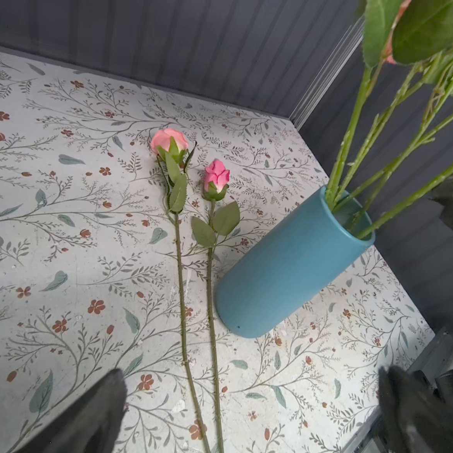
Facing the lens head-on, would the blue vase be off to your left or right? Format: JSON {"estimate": "left"}
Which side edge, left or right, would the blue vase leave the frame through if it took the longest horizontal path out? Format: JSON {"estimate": "left"}
